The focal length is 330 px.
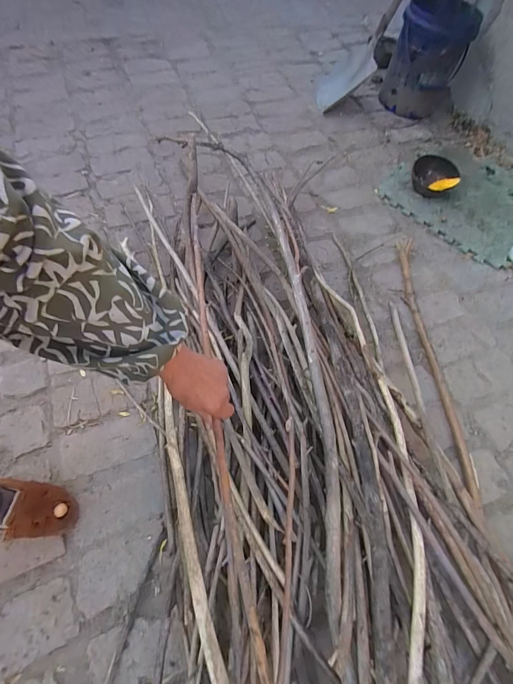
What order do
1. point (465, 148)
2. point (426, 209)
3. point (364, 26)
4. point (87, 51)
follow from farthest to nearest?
1. point (364, 26)
2. point (87, 51)
3. point (465, 148)
4. point (426, 209)

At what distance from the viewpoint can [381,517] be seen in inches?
21.92

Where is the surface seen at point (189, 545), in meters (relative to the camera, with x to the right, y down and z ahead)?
(-0.124, 0.378, 0.613)

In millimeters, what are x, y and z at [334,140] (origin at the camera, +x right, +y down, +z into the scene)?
(345, -893, 1462)

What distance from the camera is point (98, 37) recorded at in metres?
1.701

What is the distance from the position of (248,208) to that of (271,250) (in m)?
0.208

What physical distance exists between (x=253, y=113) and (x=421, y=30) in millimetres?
754

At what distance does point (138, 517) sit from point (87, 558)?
0.396 ft

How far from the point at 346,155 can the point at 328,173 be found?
0.153 m

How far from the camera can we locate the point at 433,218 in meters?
1.254

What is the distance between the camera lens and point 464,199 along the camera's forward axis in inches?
51.37

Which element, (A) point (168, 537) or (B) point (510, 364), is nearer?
(A) point (168, 537)

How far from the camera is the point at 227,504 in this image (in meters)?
0.441

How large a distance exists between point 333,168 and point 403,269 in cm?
56.3

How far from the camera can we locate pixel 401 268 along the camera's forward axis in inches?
44.43

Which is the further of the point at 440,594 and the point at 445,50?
the point at 445,50

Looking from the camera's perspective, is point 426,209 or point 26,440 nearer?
point 26,440

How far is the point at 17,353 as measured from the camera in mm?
913

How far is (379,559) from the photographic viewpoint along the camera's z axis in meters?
0.533

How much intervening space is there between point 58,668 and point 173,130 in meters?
1.747

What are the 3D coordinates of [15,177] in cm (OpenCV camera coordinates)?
(-17.9, -12.2, 24.5)

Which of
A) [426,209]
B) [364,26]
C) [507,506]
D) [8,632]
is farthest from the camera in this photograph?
[364,26]

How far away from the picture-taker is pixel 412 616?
0.527 meters
